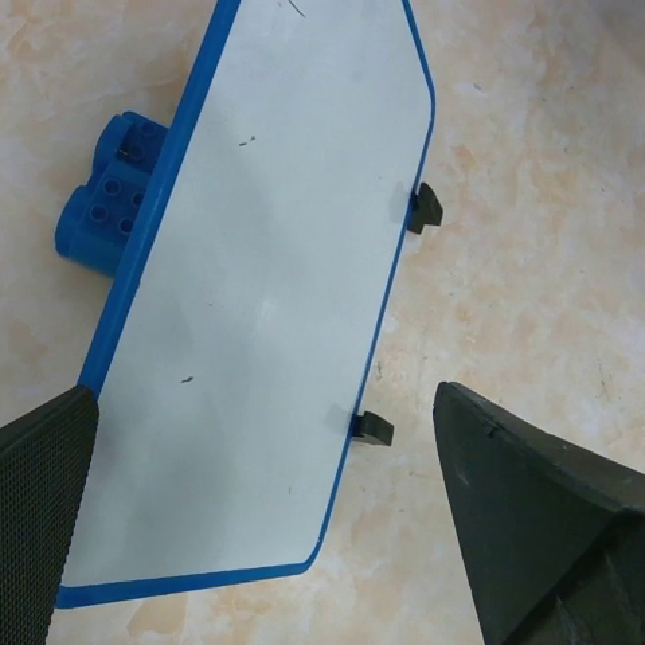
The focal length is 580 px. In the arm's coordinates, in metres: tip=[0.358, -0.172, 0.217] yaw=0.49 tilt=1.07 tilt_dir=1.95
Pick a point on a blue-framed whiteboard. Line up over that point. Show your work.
Blue-framed whiteboard: pixel (225, 370)
Spot straight below the gripper: (230, 410)
Offset right in the image ≈ -0.003 m
Offset up in the image ≈ 0.014 m
Image right, in the arm's axes = (cos(yaw), sin(yaw)) = (cos(0.49), sin(0.49)) = (0.882, 0.471)
Image up, in the arm's axes = (-sin(yaw), cos(yaw)) = (-0.471, 0.882)
Move = offset right × image right + offset up × image up = -0.003 × (0.882, 0.471) + 0.014 × (-0.471, 0.882) = (-0.009, 0.011) m
Goal = tip + move = (0.358, -0.172) + (-0.009, 0.011) = (0.349, -0.161) m
Distance to move = √((-0.009)² + 0.011²) = 0.014 m
Lined up to begin with (within 0.02 m)? 0.014 < 0.02, so yes
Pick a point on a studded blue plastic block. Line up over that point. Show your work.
Studded blue plastic block: pixel (98, 214)
Spot straight below the gripper: (230, 410)
Offset right in the image ≈ -0.059 m
Offset up in the image ≈ 0.105 m
Image right, in the arm's axes = (cos(yaw), sin(yaw)) = (cos(0.49), sin(0.49)) = (0.882, 0.471)
Image up, in the arm's axes = (-sin(yaw), cos(yaw)) = (-0.471, 0.882)
Move = offset right × image right + offset up × image up = -0.059 × (0.882, 0.471) + 0.105 × (-0.471, 0.882) = (-0.101, 0.065) m
Goal = tip + move = (0.358, -0.172) + (-0.101, 0.065) = (0.257, -0.107) m
Distance to move = √((-0.101)² + 0.065²) = 0.120 m
Lined up to begin with (within 0.02 m)? 0.120 ≥ 0.02, so no
